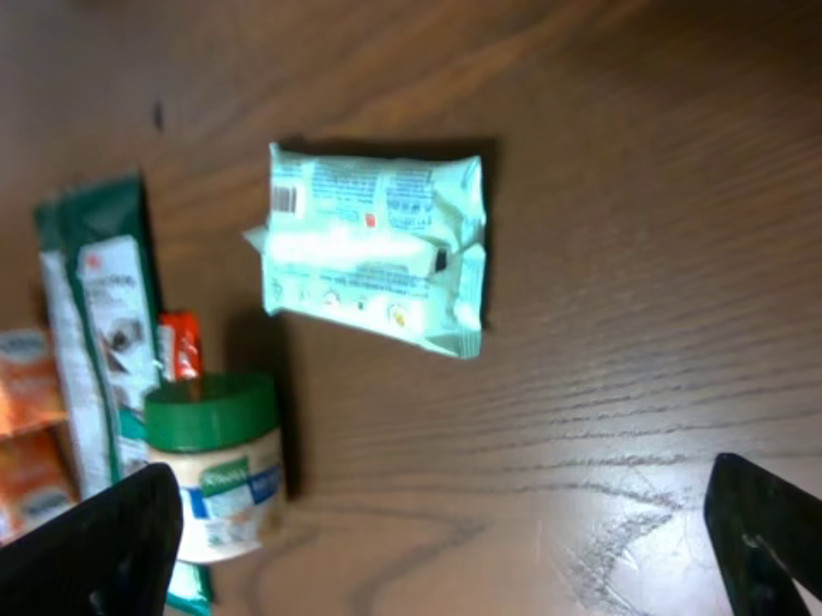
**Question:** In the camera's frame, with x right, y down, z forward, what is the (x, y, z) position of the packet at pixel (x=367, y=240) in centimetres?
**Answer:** (-2.8, -2.8, 23.9)

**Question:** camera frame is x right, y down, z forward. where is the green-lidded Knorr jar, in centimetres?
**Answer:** (-10.6, 5.1, 26.5)

